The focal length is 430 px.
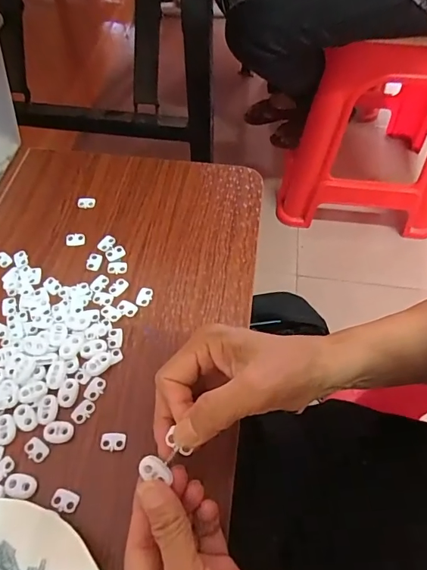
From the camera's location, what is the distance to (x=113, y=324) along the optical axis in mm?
393

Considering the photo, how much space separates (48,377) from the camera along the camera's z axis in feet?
1.181

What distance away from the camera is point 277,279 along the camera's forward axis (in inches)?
39.98

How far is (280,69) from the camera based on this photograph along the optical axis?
2.629ft

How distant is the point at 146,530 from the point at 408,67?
0.846 m

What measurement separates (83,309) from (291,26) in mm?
611

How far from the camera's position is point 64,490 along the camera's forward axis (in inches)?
12.76

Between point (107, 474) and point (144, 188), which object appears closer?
point (107, 474)

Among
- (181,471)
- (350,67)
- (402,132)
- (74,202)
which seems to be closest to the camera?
(181,471)

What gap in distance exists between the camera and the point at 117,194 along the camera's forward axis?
47.8 cm

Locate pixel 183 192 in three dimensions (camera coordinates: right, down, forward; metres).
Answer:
(-0.034, -0.105, 0.481)

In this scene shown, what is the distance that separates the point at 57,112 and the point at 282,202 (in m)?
0.665

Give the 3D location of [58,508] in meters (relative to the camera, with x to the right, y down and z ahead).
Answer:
(-0.109, 0.157, 0.317)

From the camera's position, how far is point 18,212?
46.2 cm

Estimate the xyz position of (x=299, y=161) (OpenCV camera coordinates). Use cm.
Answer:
(20.9, -30.0, 103.7)

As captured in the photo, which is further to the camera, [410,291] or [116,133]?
[410,291]

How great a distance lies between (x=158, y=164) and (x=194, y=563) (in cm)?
39.0

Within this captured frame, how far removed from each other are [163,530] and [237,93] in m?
1.460

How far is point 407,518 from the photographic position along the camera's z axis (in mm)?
360

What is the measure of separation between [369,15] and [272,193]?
527 millimetres

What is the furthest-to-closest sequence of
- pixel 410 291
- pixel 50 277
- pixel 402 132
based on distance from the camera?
pixel 402 132 > pixel 410 291 > pixel 50 277

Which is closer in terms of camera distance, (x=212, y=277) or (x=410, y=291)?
(x=212, y=277)

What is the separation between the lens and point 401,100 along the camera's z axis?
3.781ft
